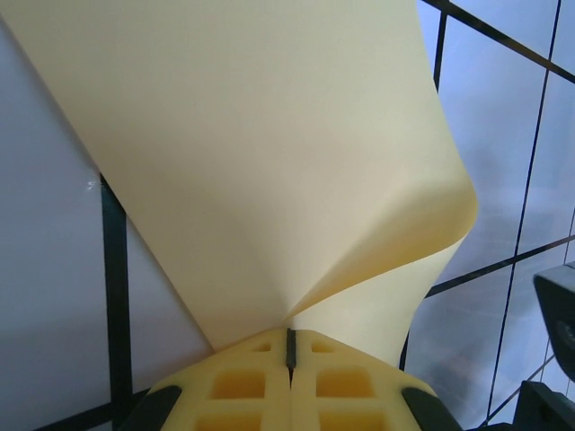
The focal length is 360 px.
What's the range from the camera to pixel (x=512, y=54) in inches? Number only.
Answer:
5.8
Depth of pixel (x=433, y=238) from the viewer in inches? Number only.
Answer:
5.2
Pixel (x=257, y=373) — depth in inches? Number only.
Answer:
2.8
What's the camera's distance to pixel (x=549, y=42) in inches? Number only.
Answer:
6.7
Can you tell if pixel (x=502, y=213) is closer to the camera than pixel (x=278, y=314)? Answer yes or no.
Answer:
no
From the camera, how far is pixel (x=416, y=365) in inches? Number only.
Answer:
5.7
